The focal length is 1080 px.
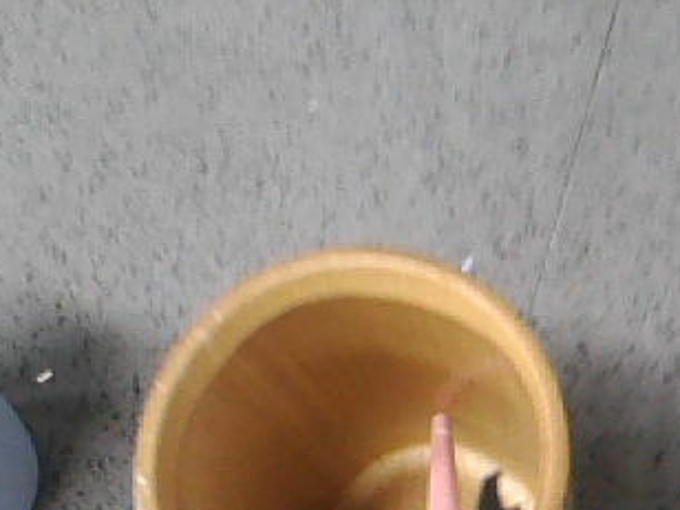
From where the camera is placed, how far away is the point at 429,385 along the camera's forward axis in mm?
269

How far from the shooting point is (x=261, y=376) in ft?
0.78

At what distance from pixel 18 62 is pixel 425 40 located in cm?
15.8

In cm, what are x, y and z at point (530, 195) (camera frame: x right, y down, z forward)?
(6.4, -2.0, 36.0)

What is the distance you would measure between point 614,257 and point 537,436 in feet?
0.51

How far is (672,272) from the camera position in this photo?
33.8 centimetres

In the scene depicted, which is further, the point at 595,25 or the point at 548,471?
the point at 595,25

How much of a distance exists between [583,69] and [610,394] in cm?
11.8

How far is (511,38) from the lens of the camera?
38.8 centimetres

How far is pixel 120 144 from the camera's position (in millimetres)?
406

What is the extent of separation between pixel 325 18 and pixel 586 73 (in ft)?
0.33

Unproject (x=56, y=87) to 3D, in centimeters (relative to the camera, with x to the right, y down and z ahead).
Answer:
(-10.6, -6.3, 42.4)

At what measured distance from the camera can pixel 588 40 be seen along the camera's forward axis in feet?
1.25

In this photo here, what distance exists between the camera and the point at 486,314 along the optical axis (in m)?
0.21

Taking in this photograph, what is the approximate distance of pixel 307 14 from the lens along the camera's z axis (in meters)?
0.41

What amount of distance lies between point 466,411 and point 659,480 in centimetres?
7.1

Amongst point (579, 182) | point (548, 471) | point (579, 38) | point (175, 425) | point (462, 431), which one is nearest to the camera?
point (548, 471)

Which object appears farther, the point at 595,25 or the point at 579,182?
the point at 595,25

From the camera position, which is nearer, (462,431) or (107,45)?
(462,431)

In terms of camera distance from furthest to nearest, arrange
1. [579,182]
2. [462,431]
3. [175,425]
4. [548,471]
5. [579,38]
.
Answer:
[579,38] > [579,182] > [462,431] > [175,425] > [548,471]

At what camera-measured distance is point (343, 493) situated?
31.4cm

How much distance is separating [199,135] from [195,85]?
0.073 ft

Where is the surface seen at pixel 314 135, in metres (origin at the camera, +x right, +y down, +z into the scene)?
(-0.009, -0.042, 0.390)
